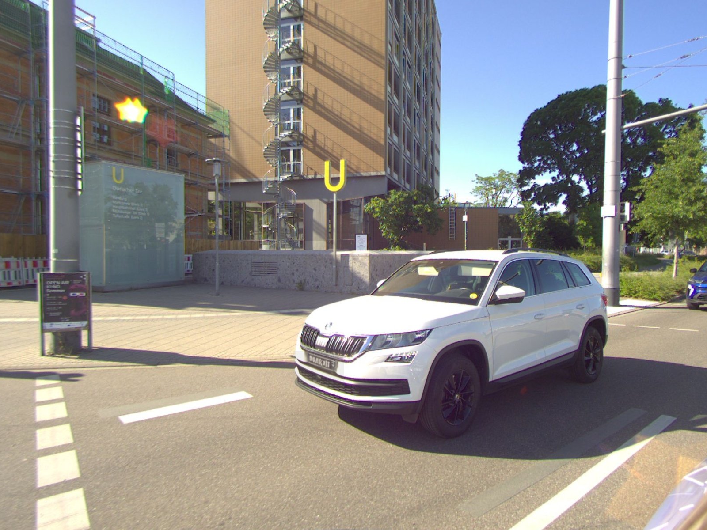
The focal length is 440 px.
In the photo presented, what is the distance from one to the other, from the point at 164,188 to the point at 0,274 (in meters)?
6.26

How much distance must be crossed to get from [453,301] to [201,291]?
12.1 m

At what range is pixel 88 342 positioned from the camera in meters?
7.04

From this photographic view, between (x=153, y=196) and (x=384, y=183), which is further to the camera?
(x=384, y=183)

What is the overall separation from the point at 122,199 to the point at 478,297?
45.6ft

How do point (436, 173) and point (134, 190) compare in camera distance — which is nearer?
point (134, 190)

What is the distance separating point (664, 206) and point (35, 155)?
92.8ft

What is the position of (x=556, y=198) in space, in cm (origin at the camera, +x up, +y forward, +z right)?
(776, 5312, 2443)

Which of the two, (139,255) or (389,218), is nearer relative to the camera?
(139,255)

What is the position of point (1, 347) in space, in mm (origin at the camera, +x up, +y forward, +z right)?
(-1289, 7055, -5735)

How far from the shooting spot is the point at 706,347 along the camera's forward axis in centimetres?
774

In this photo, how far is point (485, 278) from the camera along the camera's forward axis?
14.7 ft

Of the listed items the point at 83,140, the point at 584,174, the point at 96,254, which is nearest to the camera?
the point at 83,140

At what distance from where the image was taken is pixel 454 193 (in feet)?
117

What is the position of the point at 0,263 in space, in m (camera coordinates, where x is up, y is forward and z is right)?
(0.07, 15.19, -12.41)

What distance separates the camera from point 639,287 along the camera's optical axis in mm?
15986

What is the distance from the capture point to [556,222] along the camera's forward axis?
57798 mm

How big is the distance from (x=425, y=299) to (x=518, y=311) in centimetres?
98

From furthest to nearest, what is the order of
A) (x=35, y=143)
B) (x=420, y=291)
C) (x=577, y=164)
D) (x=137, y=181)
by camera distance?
1. (x=577, y=164)
2. (x=35, y=143)
3. (x=137, y=181)
4. (x=420, y=291)

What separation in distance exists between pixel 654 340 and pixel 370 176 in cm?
3098

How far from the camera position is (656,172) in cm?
1999

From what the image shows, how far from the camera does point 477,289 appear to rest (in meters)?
4.37

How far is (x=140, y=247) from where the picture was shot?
15341 millimetres
